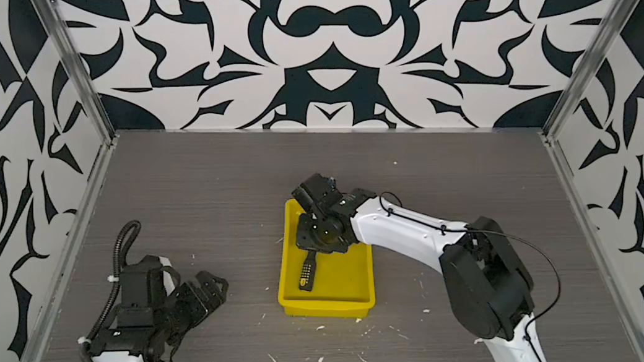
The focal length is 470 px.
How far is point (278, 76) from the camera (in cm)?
115.3
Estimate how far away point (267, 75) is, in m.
1.152
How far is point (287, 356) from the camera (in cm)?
87.0
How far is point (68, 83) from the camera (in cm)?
110.8
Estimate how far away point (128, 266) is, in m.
0.707
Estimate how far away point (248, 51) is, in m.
1.099
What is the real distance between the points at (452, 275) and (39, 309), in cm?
86.0
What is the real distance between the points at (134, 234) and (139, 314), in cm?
13.2
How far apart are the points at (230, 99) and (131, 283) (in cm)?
65.1
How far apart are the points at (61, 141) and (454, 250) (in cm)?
90.9
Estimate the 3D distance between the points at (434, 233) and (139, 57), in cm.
82.8
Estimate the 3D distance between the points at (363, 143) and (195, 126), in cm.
45.9
